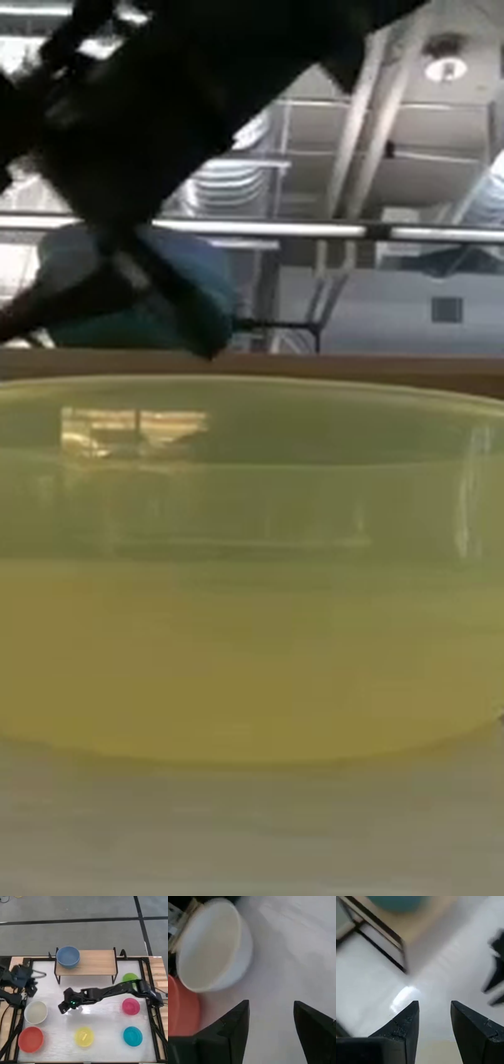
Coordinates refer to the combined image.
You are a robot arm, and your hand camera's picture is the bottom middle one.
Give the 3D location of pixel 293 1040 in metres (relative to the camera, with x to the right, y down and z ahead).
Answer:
(0.061, 0.088, 0.217)

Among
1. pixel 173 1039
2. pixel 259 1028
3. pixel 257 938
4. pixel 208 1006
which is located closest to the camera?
pixel 173 1039

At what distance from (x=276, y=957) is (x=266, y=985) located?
51mm

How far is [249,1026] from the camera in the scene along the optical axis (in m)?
0.269

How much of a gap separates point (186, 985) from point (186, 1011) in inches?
1.88

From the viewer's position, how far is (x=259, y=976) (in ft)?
0.915

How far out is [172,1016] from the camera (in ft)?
1.141

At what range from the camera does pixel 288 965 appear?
0.247 metres

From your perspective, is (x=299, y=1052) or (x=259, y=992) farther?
(x=259, y=992)

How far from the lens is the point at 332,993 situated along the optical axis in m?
0.199

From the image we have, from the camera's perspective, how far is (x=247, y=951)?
251 millimetres

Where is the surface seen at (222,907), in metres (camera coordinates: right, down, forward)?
(-0.059, -0.145, 0.308)

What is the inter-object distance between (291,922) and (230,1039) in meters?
0.246

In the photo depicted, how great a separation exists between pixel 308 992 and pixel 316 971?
0.109 ft

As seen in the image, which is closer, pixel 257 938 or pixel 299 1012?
pixel 299 1012

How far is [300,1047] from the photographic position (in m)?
0.209

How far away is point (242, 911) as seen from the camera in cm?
34.6
